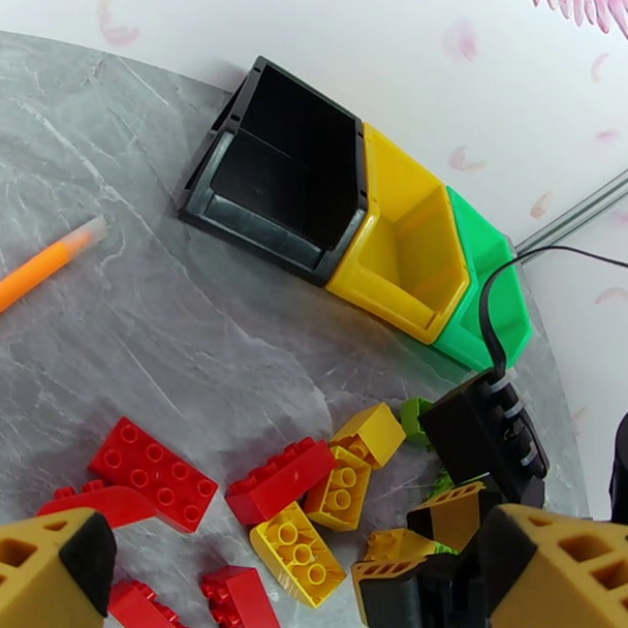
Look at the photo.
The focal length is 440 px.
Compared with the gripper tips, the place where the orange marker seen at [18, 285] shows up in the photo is higher.
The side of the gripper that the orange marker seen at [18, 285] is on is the left.
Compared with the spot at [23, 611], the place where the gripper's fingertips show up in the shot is higher.
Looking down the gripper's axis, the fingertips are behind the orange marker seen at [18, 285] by 5.2 in.
